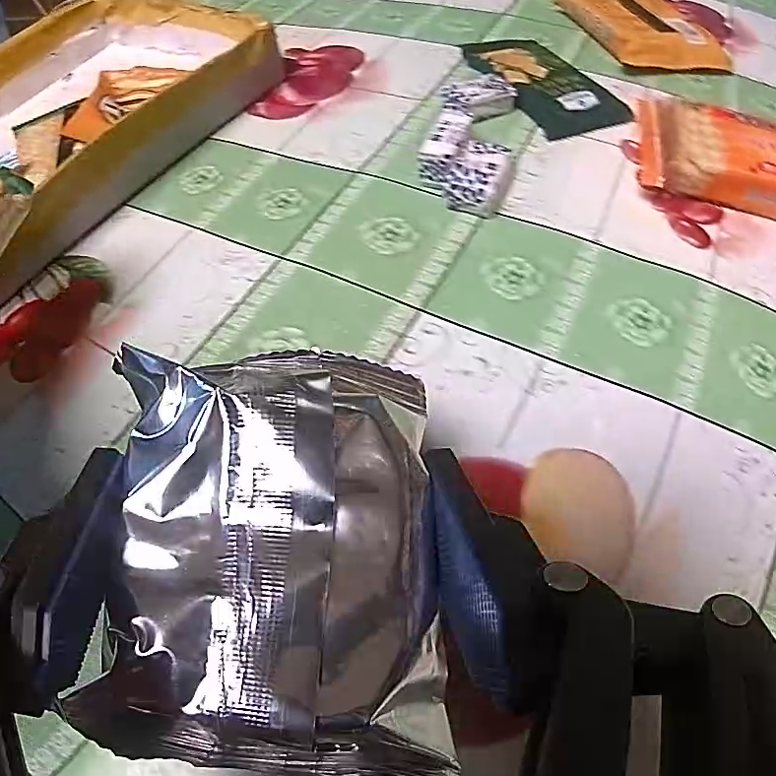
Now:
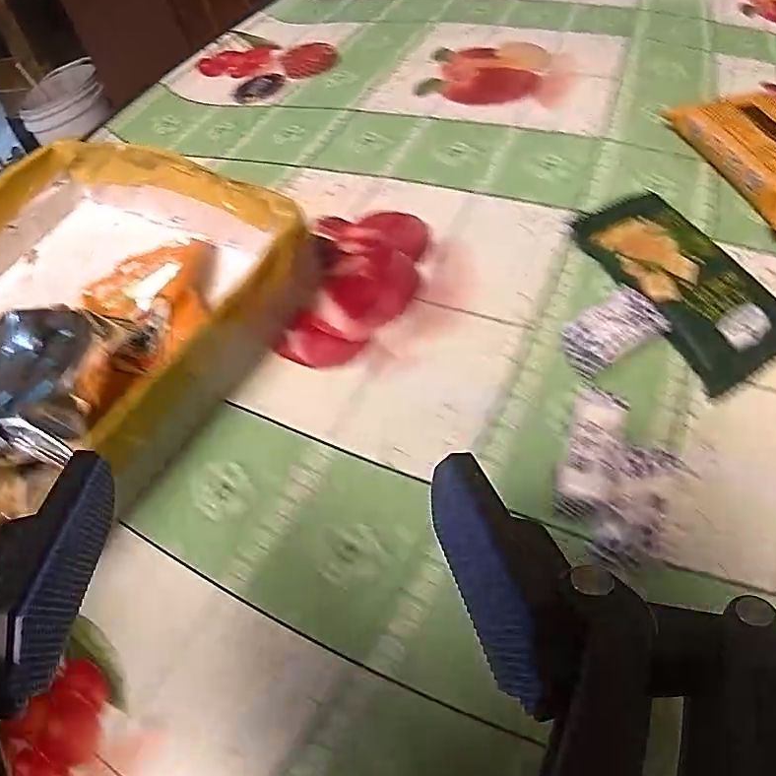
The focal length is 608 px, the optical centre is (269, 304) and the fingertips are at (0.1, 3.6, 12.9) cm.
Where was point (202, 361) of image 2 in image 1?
[192, 102]
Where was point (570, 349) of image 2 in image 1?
[445, 103]
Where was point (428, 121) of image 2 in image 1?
[377, 1]
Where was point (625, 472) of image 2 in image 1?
[470, 148]
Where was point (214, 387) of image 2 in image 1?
[201, 129]
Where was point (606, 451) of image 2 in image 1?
[455, 134]
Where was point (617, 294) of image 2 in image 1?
[483, 76]
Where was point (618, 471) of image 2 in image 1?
[464, 145]
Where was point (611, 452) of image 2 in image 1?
[458, 135]
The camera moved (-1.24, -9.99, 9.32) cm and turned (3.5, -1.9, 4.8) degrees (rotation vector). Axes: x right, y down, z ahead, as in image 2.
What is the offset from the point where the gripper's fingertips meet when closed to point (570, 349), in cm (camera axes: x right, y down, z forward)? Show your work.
Same point in image 1: (445, 103)
Lens distortion: too large to triangulate
Depth by eye: about 17.9 cm
Right of the camera: about 9.7 cm
Down from the camera: about 1.5 cm
Offset = (right, down, depth) - fingertips = (9.7, 1.5, 17.9) - (0.1, 3.6, 12.9) = (9.6, -2.1, 5.0) cm
Would closing now pinch that exact spot? no
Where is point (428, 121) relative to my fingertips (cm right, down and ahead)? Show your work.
Same point in image 1: (377, 1)
Lens distortion: too large to triangulate
Depth by eye: about 30.5 cm
Right of the camera: about 8.5 cm
Down from the camera: about -9.7 cm
Offset = (right, down, depth) - fingertips = (8.5, -9.7, 30.5) - (0.1, 3.6, 12.9) = (8.4, -13.3, 17.6) cm
Would closing now pinch that exact spot? no
